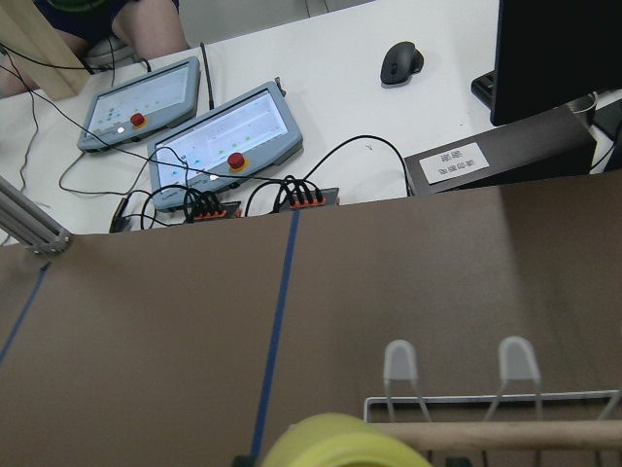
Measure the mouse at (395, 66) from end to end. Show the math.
True span ≈ 8.4 cm
Edges: (381, 78), (417, 50)
Apparent span = √((417 - 381)² + (78 - 50)²) = 46 px
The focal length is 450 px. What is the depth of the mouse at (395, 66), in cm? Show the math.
Depth = focal length × true span / apparent span = 450 × 8.4 / 46 = 82.2 cm
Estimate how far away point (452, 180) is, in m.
0.588
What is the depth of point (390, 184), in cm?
70.5
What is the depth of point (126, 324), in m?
0.571
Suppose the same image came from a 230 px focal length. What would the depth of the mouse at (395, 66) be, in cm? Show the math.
Depth = focal length × true span / apparent span = 230 × 8.4 / 46 = 42.0 cm
